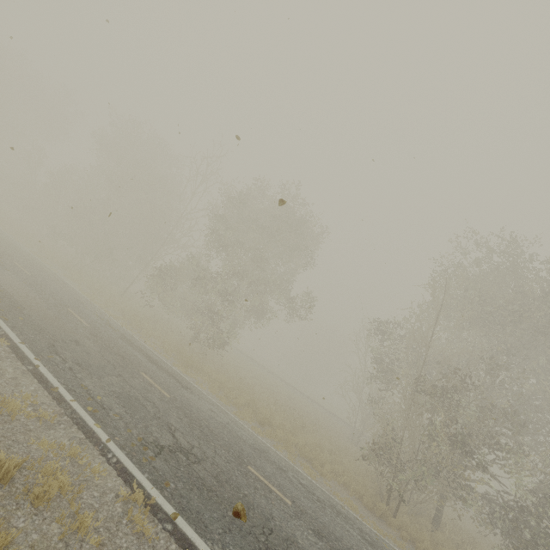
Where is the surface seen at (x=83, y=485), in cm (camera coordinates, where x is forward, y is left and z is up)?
(443, 308, -339)

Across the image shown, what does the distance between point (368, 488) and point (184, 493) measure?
13.1m

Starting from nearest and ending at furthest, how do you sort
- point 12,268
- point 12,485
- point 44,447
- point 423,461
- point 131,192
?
1. point 12,485
2. point 44,447
3. point 12,268
4. point 423,461
5. point 131,192

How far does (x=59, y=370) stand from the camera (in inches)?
280

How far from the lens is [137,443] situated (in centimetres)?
616

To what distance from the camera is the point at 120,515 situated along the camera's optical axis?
4504 millimetres

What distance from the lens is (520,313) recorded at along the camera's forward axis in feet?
43.9

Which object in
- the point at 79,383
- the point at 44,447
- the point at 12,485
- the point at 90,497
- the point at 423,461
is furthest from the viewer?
the point at 423,461

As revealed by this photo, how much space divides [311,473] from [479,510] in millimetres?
8127

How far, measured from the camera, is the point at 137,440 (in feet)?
20.6

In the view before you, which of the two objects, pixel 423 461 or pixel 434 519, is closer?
pixel 423 461

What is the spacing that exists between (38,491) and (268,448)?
8.74m

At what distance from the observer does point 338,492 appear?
38.2 ft

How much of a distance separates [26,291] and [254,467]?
35.6 feet

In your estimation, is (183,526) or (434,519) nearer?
(183,526)

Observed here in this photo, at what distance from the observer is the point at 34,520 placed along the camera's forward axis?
3674mm

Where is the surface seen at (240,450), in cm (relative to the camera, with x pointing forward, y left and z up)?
(889, 113, -568)

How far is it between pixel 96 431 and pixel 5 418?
1.56 m

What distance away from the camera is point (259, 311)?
24.8 metres

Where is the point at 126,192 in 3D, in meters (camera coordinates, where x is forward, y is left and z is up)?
(29.39, 15.84, 8.86)

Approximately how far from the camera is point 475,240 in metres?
16.7

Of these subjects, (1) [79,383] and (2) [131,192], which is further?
(2) [131,192]
